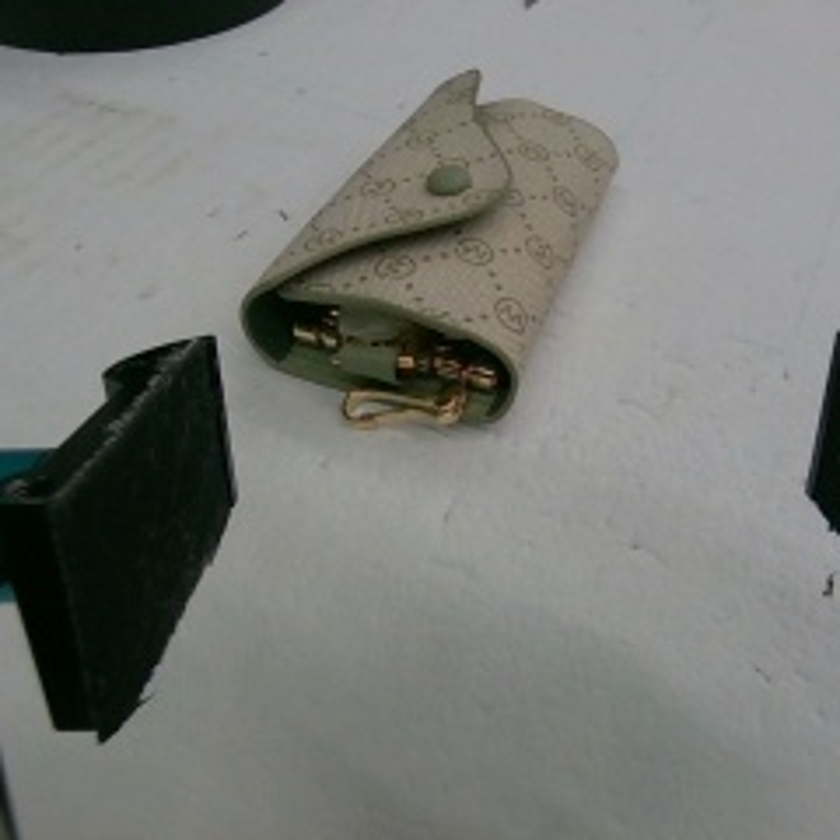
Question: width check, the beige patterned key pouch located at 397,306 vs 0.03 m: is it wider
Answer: Yep

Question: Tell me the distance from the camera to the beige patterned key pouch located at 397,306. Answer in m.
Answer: Approx. 0.155 m

